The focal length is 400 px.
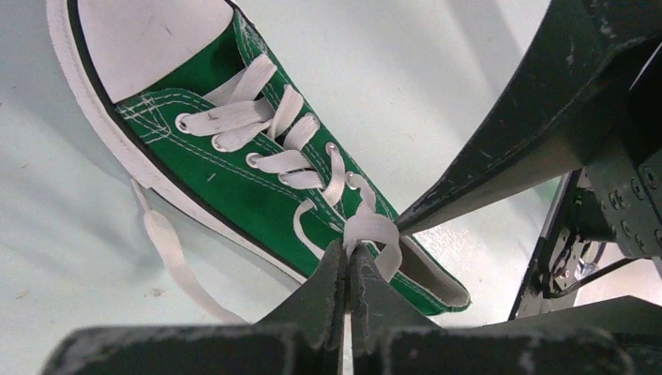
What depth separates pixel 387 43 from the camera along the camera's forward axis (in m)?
0.308

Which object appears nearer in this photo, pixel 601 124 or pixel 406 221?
pixel 601 124

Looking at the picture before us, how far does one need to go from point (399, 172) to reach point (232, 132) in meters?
0.167

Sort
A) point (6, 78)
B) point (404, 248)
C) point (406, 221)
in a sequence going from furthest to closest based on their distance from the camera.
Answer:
point (404, 248), point (6, 78), point (406, 221)

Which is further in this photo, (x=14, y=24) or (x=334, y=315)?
(x=14, y=24)

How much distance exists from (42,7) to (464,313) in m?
0.366

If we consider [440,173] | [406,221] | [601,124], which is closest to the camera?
[601,124]

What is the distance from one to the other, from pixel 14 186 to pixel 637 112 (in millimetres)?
229

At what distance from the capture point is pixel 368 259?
0.121m

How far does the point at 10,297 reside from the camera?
6.94 inches

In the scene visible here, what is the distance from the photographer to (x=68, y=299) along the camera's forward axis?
7.41 inches

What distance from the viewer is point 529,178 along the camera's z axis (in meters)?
0.130

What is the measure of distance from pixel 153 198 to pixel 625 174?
0.201 metres

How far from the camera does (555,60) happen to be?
3.38 inches

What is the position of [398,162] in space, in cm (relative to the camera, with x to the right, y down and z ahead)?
(5.4, -1.9, 31.5)

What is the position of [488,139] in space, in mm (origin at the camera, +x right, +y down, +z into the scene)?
(46, -14, 115)

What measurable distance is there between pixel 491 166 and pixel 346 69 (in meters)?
0.189

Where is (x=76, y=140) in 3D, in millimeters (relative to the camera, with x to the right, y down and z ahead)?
(-116, -21, 191)

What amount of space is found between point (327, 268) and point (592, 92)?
77 mm

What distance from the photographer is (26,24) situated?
0.181m

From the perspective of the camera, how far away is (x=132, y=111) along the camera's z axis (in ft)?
0.573

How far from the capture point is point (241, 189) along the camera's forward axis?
0.201 metres

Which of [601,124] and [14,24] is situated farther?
[14,24]
